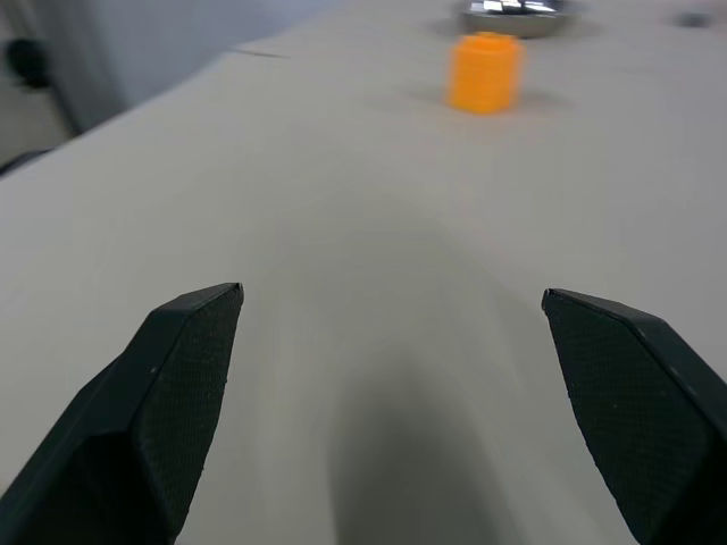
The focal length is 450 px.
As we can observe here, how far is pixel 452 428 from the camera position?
0.11 metres

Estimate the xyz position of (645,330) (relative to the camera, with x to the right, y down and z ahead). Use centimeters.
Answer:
(4.5, 0.9, 7.0)

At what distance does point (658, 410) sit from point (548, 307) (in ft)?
0.12

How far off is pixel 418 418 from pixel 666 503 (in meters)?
0.06

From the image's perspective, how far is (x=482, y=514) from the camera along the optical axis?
0.10 meters

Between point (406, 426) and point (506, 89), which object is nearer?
point (406, 426)

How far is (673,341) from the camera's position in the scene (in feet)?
0.23

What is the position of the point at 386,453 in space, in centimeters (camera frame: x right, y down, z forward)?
(0.6, 4.6, 11.3)

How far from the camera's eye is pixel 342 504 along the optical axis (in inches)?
4.13

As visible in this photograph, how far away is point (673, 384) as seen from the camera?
6.3 centimetres

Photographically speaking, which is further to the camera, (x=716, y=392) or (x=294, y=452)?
(x=294, y=452)

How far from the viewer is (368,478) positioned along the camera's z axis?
109 millimetres

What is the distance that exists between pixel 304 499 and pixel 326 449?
13mm

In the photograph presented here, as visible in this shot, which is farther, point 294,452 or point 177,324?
point 294,452

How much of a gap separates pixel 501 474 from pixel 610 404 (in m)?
0.04

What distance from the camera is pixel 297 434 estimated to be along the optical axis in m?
0.12

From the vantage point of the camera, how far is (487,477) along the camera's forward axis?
10.4 centimetres
